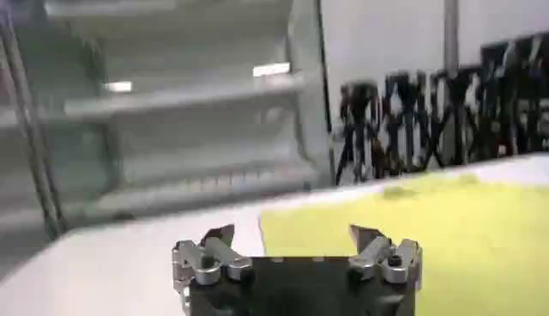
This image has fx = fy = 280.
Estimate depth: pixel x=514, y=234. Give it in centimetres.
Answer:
34
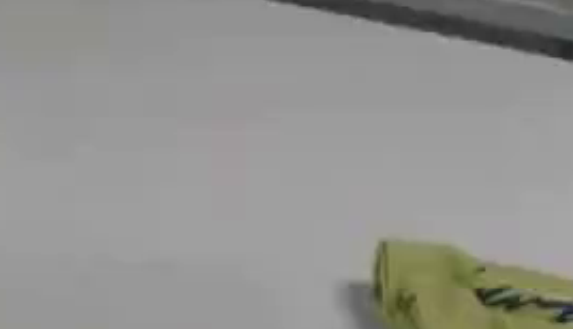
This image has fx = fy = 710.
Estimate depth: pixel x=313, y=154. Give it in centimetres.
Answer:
36
